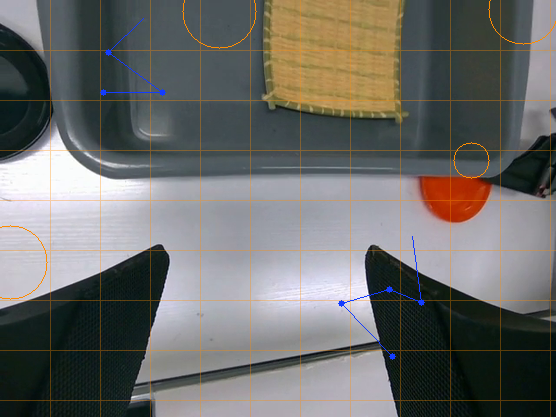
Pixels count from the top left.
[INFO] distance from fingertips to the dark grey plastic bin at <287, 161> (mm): 193
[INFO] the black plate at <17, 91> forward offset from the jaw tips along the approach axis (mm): 247
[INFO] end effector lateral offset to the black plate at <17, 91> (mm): left: 277
